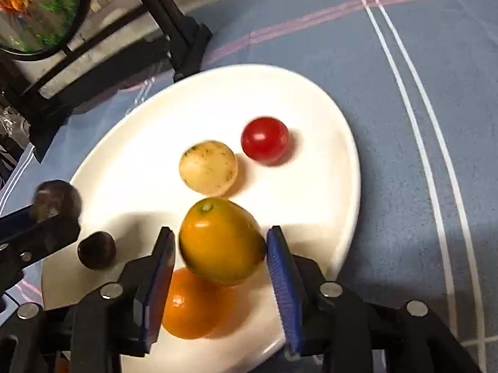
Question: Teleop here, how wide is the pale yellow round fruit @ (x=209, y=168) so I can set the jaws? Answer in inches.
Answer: 1.4 in

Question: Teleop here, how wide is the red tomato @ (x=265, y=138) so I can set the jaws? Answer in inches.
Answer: 1.2 in

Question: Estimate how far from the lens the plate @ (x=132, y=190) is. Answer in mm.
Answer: 253 mm

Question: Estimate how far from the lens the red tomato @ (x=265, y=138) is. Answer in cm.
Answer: 17.9 cm

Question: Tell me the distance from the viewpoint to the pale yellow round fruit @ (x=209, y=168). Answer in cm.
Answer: 17.8 cm

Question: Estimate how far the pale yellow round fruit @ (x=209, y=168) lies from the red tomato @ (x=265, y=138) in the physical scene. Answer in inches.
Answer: 1.5 in

